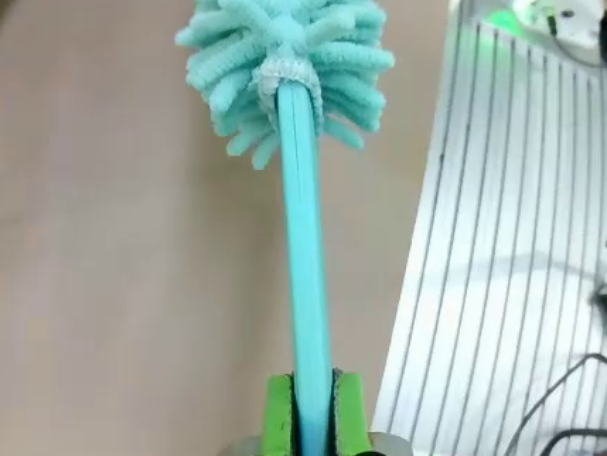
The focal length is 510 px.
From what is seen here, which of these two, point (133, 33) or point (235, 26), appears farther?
point (133, 33)

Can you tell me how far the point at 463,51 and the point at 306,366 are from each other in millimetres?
642

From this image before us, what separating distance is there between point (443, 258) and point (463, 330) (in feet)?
0.290

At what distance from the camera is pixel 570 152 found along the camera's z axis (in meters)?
0.667

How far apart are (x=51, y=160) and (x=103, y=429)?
0.217 meters

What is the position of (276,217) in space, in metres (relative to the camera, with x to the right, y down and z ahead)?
(-0.021, -0.009, 0.411)

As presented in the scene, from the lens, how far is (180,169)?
40.2 cm

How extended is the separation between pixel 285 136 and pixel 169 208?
0.275m

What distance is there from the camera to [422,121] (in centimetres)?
46.0

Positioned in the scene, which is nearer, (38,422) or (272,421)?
(272,421)

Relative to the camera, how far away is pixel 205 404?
1.212 ft

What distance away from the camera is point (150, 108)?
1.334 feet

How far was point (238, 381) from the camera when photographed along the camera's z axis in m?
0.378

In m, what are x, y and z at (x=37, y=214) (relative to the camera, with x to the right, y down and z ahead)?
(-0.210, -0.013, 0.370)

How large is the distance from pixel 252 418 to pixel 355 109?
0.286 m

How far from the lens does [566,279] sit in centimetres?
62.4

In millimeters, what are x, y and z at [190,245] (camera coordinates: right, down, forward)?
(-87, 13, 392)

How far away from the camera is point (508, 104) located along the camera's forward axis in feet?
2.162

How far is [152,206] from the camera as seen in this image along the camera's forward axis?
39.1 cm

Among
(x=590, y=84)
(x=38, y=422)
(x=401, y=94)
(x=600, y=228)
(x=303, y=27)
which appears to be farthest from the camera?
(x=590, y=84)

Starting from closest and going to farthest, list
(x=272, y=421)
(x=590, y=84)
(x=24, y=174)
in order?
(x=272, y=421), (x=24, y=174), (x=590, y=84)

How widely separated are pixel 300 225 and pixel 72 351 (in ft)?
0.972

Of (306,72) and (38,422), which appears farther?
(38,422)
